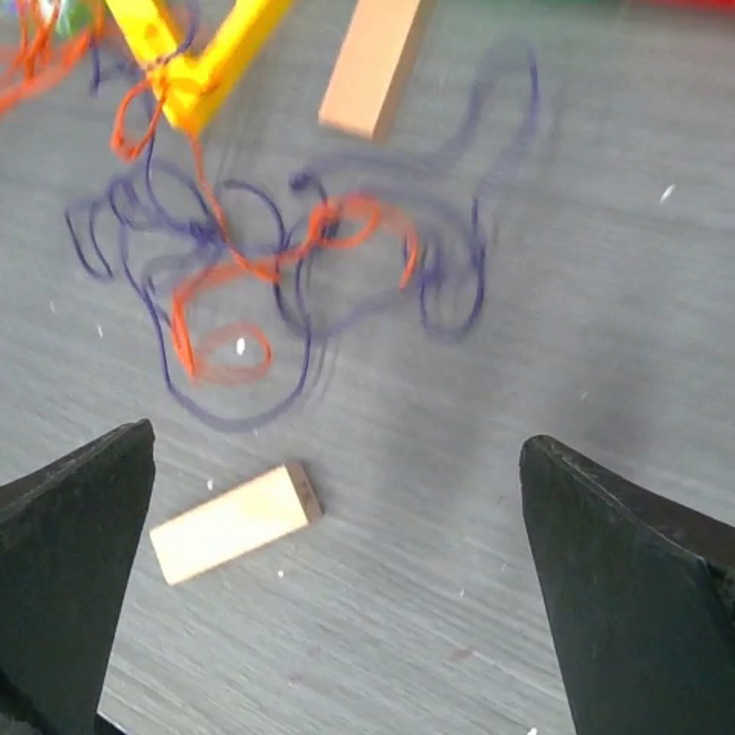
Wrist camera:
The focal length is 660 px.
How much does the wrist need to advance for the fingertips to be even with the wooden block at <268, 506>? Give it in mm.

approx. 43 mm

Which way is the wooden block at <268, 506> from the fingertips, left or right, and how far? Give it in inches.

left: 1.1 in

